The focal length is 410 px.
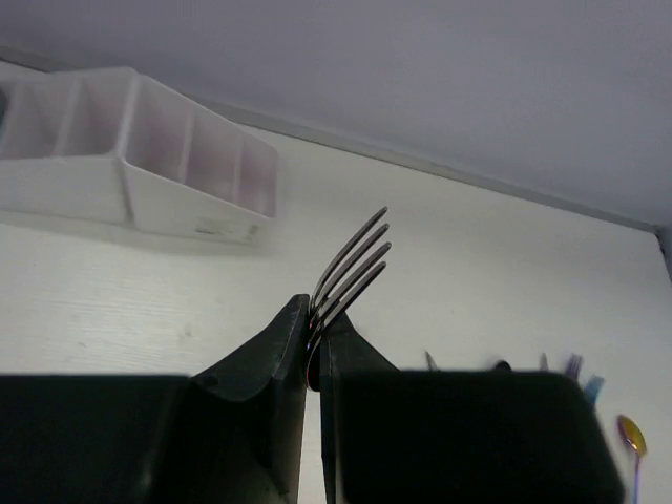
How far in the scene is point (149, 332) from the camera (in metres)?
0.414

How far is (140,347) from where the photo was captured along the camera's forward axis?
406 mm

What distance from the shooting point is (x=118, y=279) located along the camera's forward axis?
423 mm

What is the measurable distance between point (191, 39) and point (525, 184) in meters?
0.560

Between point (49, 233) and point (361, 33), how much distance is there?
1.296ft

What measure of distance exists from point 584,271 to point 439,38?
1.497 feet

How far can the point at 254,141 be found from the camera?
43.2 cm

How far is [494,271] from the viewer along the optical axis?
60.4 centimetres

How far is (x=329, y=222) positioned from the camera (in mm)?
539

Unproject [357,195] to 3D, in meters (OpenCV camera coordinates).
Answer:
(0.035, -0.087, 0.571)

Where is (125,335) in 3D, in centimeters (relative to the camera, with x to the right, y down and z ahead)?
(-20.5, 7.7, 40.5)

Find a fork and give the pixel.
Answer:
(352, 267)

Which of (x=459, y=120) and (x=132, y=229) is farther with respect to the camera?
(x=459, y=120)

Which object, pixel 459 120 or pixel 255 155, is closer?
pixel 255 155

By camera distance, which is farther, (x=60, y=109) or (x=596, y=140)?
(x=596, y=140)

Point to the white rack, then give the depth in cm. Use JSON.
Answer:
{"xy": [158, 158], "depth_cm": 39.6}

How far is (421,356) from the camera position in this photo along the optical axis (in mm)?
509

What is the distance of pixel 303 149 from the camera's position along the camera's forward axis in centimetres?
57.2

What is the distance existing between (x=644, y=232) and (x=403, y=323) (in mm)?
583
